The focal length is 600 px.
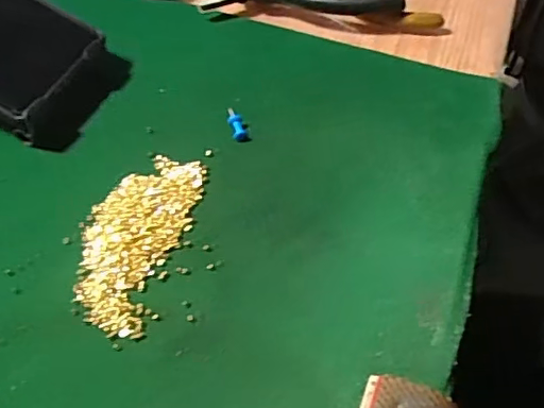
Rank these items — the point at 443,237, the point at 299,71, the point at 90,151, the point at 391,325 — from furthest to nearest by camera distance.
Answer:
the point at 299,71
the point at 90,151
the point at 443,237
the point at 391,325

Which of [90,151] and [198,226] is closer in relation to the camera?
[198,226]

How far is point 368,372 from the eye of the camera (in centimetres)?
24.5

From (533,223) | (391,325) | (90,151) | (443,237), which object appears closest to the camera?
(391,325)

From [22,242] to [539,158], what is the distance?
3.677ft

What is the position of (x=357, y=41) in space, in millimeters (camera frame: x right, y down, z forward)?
(54, -102, 370)

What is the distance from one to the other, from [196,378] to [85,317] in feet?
0.18

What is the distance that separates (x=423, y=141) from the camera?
319 mm

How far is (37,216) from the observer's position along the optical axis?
29.2cm

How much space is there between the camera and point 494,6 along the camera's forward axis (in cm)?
39.3

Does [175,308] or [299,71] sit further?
[299,71]

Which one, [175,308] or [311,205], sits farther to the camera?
[311,205]

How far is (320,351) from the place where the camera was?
0.824 feet

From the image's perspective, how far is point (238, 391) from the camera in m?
0.24

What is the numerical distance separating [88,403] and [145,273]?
0.06 meters

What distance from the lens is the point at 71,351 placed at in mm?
251

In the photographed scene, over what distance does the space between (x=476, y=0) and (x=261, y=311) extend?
27.2cm

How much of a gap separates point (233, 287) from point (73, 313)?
0.07 meters

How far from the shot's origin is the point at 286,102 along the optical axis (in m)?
0.34

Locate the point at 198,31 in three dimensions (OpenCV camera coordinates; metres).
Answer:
(-0.046, -0.108, 0.375)

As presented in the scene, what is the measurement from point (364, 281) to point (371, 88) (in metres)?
0.13

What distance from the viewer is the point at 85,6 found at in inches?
15.14

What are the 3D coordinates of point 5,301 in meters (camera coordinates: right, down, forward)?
(-0.115, 0.042, 0.266)
